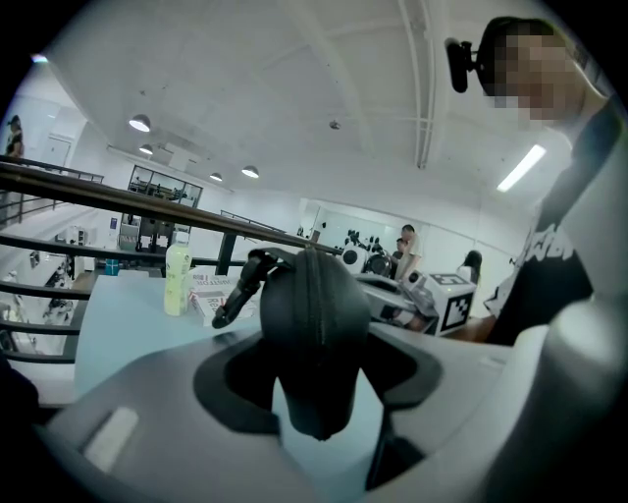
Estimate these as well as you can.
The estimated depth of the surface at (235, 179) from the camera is 5.74 m.
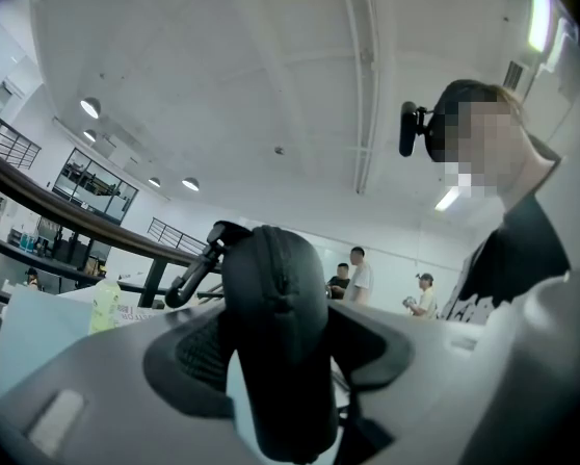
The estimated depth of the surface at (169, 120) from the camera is 2.96 m.
